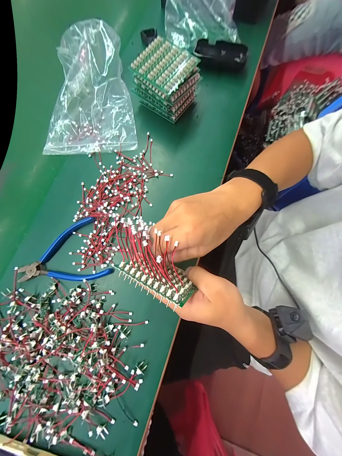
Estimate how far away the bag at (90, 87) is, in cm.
30.8
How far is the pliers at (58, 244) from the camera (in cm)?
27.5
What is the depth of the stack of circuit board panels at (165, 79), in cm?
30.7
